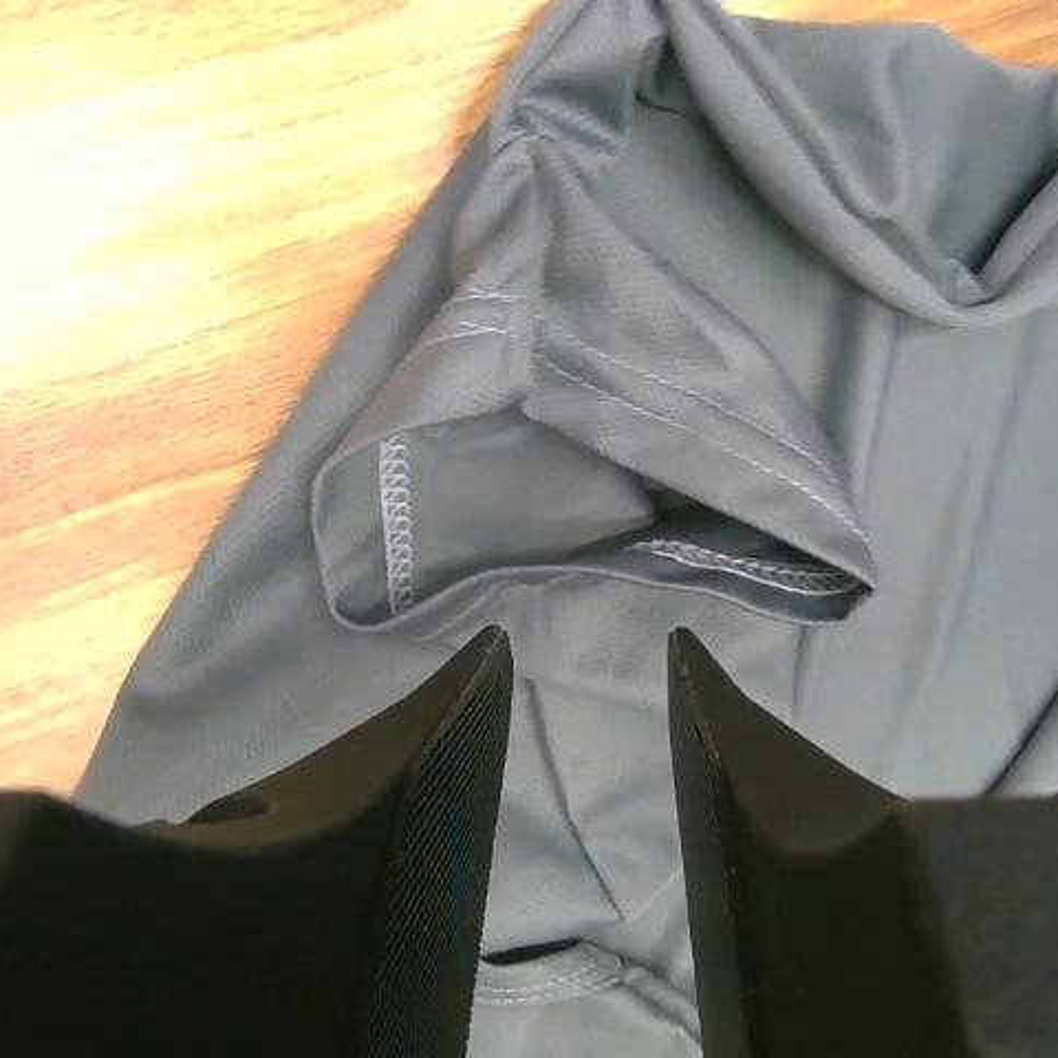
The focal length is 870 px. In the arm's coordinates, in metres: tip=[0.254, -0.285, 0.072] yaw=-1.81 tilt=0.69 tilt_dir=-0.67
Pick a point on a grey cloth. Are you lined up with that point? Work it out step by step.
Grey cloth: at (867, 353)
Going straight down, the gripper lands at: (516, 564)
Error right in the image ≈ 0.088 m
Error up in the image ≈ 0.046 m
Image right, in the arm's axes = (cos(yaw), sin(yaw)) = (cos(-1.81), sin(-1.81)) = (-0.237, -0.972)
Image up, in the arm's axes = (-sin(yaw), cos(yaw)) = (0.972, -0.237)
Move = error right × image right + error up × image up = 0.088 × (-0.237, -0.972) + 0.046 × (0.972, -0.237) = (0.024, -0.096) m
Target = tip + move = (0.254, -0.285) + (0.024, -0.096) = (0.278, -0.381) m
Length of the move = √(0.024² + (-0.096)²) = 0.099 m
Lined up (within 0.02 m)? 0.099 ≥ 0.02, so no
